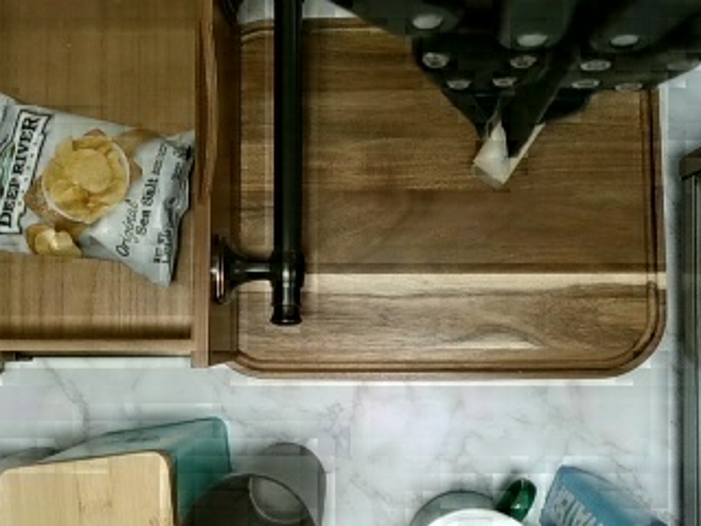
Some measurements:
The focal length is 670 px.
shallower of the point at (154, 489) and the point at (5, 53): the point at (154, 489)
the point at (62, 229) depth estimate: 54 cm
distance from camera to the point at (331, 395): 59 cm
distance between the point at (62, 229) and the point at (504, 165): 35 cm
